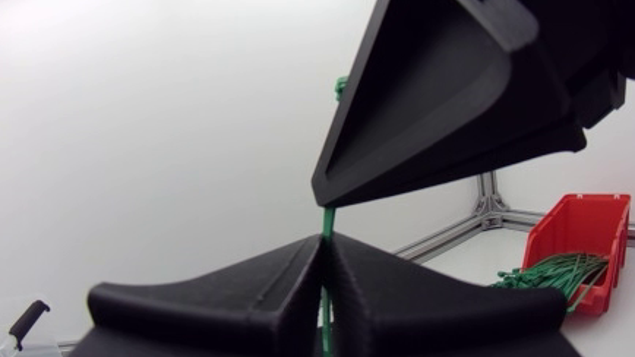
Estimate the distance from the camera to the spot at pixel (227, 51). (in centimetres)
55.5

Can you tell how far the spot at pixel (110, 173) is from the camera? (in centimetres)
49.1

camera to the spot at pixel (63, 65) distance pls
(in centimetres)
43.7

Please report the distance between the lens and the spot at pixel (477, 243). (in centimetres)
71.4

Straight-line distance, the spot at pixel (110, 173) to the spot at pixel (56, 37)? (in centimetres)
27.9

